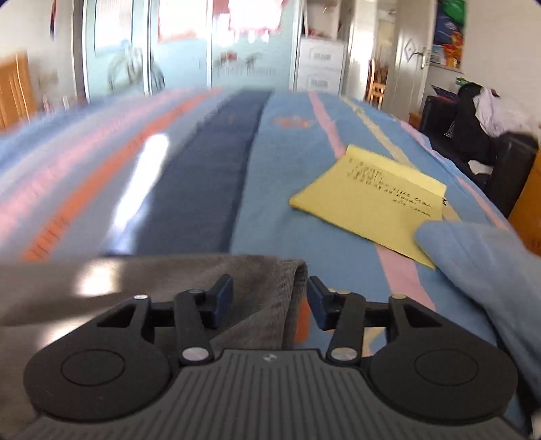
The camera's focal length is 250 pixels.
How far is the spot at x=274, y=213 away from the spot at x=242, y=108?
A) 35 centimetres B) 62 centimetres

B

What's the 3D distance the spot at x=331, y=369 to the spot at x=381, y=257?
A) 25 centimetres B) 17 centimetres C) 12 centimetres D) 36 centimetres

A

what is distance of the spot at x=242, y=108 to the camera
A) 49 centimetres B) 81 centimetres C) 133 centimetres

B

